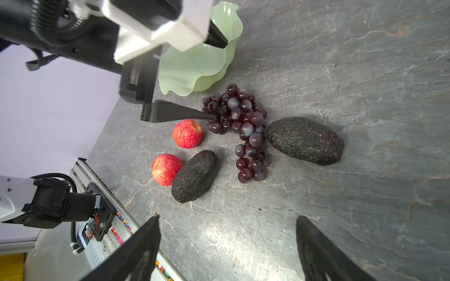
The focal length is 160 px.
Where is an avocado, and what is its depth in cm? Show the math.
Location: (303, 138)
Edge pixels: (299, 158), (312, 120)
Size in the image = sqrt((312 - 299)**2 + (158 - 120)**2) = 40 px
True size ~ 4.3 cm
Distance = focal length * true size / size in the image = 160 * 4.3 / 40 = 17.2 cm
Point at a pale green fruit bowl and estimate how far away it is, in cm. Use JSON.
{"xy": [191, 69], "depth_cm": 41.5}
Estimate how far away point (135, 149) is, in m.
0.44
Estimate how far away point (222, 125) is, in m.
0.25
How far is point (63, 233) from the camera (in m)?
0.48
